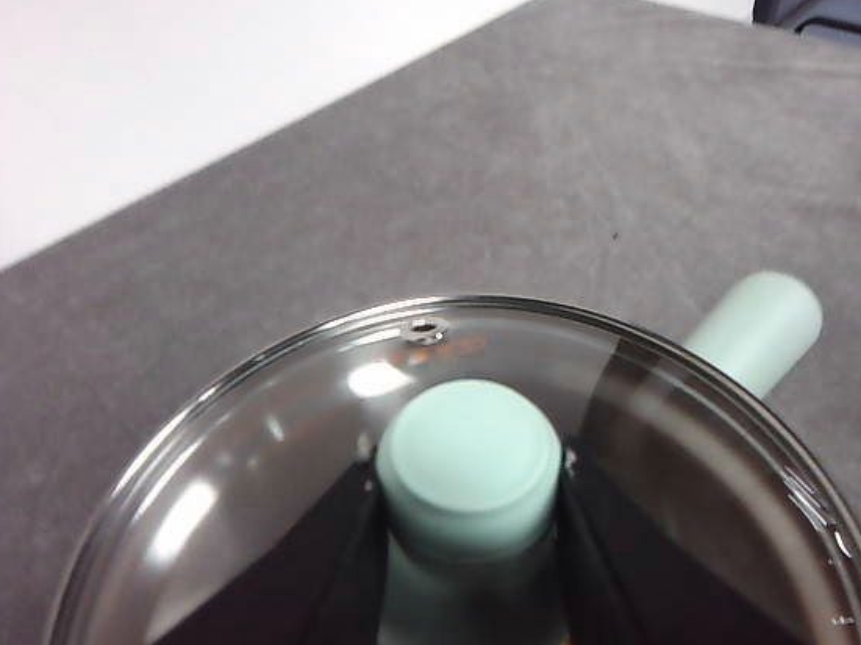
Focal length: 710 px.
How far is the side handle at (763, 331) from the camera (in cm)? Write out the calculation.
Real size ≈ 3.1 cm
Opposite edges: (723, 296), (797, 361)
Size in the image = √((797 - 723)² + (361 - 296)²) = 98 px
Depth = focal length · real size / size in the image = 710 · 3.1 / 98 = 22.5 cm
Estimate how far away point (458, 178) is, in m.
0.506
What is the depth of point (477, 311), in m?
0.201
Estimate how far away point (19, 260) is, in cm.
45.3
